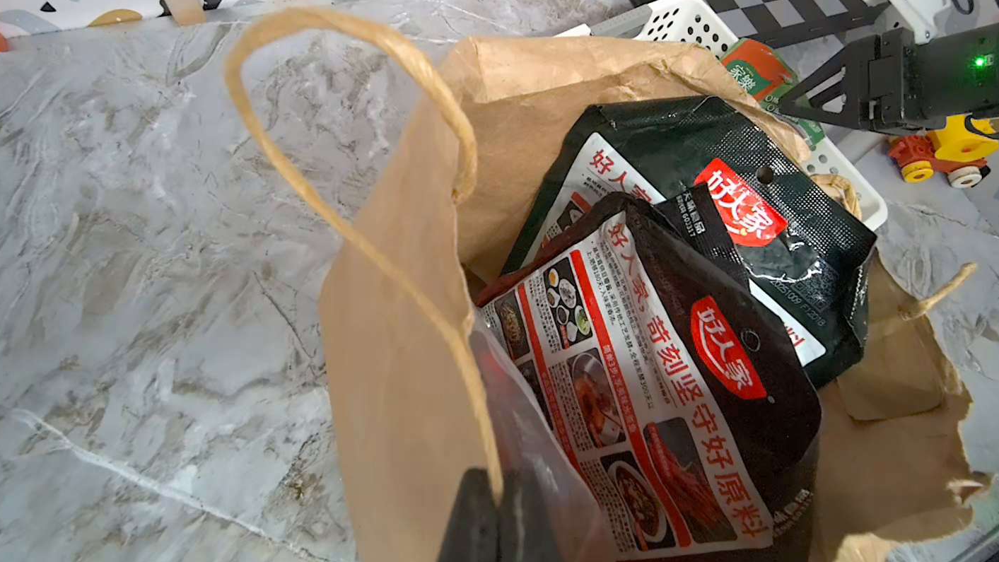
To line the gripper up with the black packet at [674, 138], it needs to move three inches to the right.
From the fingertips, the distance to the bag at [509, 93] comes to six inches.
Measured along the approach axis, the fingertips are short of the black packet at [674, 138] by seven inches.
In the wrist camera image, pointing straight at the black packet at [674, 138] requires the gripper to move up.
